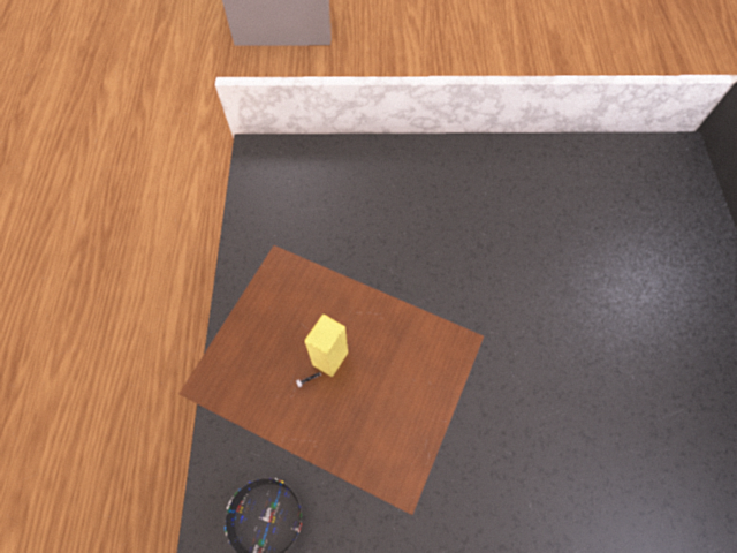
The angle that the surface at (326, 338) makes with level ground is 1°.
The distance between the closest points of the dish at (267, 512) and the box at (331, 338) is 17.7cm.
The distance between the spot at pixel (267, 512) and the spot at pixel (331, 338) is 27.8cm.
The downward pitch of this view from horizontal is 64°.
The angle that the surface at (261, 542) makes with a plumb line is 90°.
